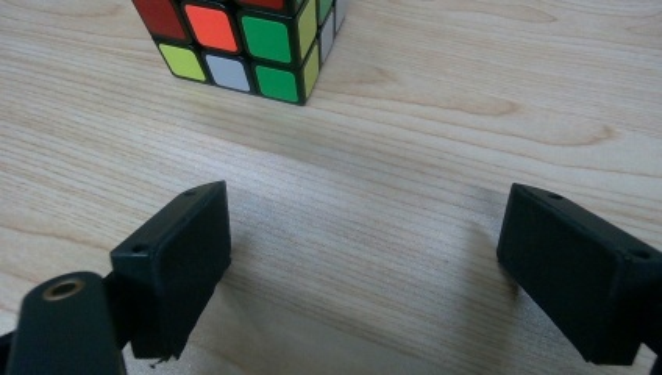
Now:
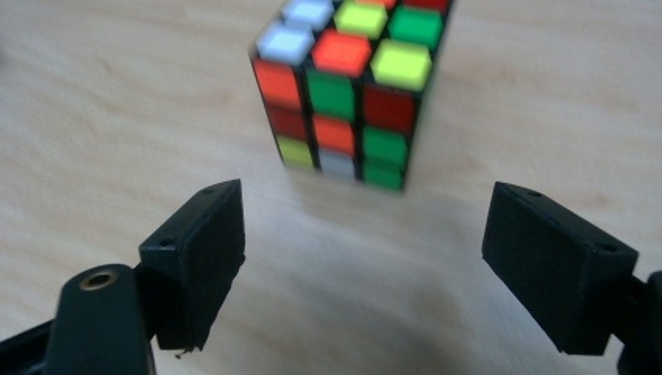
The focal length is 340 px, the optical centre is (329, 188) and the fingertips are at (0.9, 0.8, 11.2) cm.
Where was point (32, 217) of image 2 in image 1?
out of view
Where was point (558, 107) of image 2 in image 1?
[477, 19]
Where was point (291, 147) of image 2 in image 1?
[176, 56]
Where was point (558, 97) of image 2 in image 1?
[478, 9]
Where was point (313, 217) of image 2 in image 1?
[213, 139]
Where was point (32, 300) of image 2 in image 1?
out of view
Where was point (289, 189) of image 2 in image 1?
[183, 109]
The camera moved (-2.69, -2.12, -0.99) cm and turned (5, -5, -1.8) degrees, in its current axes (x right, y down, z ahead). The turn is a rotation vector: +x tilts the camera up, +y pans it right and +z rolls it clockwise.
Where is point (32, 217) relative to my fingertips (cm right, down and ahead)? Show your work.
Same point in image 1: out of view, so can't triangulate
Depth ≈ 14.6 cm
Right of the camera ≈ -12.9 cm
Down from the camera ≈ 1.3 cm
Offset = (right, down, depth) - fingertips = (-12.9, 1.3, 14.6) - (0.9, 0.8, 11.2) = (-13.8, 0.5, 3.4) cm
Between the fingers? no
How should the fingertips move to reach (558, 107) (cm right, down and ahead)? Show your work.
Same point in image 1: (477, 19)
Lens distortion: small
Corrected for the turn = (477, 19) rotated by (-5, 5, 1.8) degrees = (512, 53)
Shift in y = 53 - 107 = -54 px
Pixels from centre = 53 - 188 = -135 px
Depth = (focal length * move down - pixels from centre * move ahead) / shift = (340 * (-2.12) - (-135) * (-0.99)) / (-54) = (-720.8 - 133.65) / (-54) = -854.45 / (-54) = 15.8 cm
Right of the camera = (x - centre x) * depth / focal length = (558 - 329) * 15.8 / 340 = 10.6 cm
Down from the camera = (y - centre y) * depth / focal length = (107 - 188) * 15.8 / 340 = -3.8 cm
Offset = (right, down, depth) - fingertips = (10.6, -3.8, 15.8) - (0.9, 0.8, 11.2) = (9.7, -4.6, 4.6) cm
Between the fingers? no
